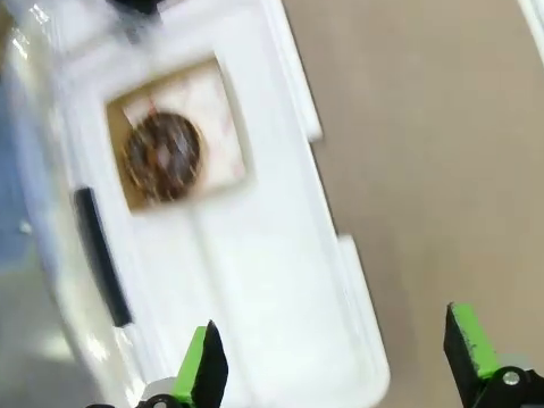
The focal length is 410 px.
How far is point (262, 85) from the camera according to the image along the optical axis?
15.96 inches

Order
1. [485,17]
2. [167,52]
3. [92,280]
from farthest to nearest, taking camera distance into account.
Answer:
[167,52], [485,17], [92,280]

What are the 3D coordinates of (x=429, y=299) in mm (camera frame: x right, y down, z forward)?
(159, 97, 389)

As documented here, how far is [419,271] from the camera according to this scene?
0.39 m

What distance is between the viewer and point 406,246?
1.286ft

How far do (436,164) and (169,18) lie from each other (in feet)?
1.04

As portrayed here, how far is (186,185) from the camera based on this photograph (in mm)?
411

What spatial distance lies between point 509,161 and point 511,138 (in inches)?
0.95

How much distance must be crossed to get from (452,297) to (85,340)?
0.34 m

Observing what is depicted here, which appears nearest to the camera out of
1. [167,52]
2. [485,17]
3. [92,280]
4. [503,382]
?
[503,382]

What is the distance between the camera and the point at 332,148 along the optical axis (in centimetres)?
40.2

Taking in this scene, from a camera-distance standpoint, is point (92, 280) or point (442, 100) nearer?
point (92, 280)

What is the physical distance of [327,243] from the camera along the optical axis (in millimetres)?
401

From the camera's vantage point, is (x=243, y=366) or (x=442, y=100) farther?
(x=243, y=366)

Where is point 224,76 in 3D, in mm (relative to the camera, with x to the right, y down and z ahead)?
(-50, -132, 411)

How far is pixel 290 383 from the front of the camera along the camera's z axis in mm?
417

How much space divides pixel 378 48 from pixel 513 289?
0.926ft

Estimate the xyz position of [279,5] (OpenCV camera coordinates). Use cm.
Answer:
(0.6, -19.6, 37.5)

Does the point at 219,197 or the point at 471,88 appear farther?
the point at 219,197

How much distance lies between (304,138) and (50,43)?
0.37 metres

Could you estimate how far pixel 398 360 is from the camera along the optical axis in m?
0.40

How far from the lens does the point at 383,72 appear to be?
381mm

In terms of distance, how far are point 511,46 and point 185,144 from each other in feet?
1.14
